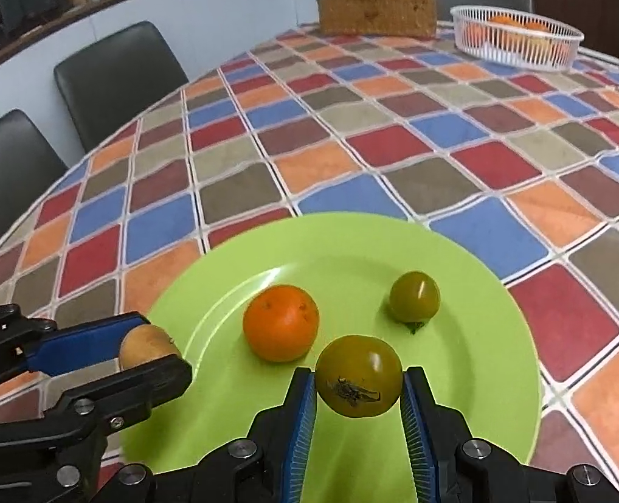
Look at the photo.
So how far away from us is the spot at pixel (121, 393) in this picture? The distance from the camera to the spot at pixel (121, 393) comes out to 11.1 cm.
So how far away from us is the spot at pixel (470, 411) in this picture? The distance from the camera to the spot at pixel (470, 411) comes out to 15.3 cm.
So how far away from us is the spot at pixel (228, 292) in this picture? The distance from the camera to the spot at pixel (228, 292) comes out to 23.0 cm.
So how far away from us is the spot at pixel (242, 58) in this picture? The distance from the camera to the spot at pixel (242, 58) comes out to 71.8 cm.
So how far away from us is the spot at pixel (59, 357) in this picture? The distance from the camera to the spot at pixel (59, 357) comes out to 12.6 cm.
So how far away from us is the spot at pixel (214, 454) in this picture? The distance from the camera to the spot at pixel (214, 454) comes out to 7.5 cm.
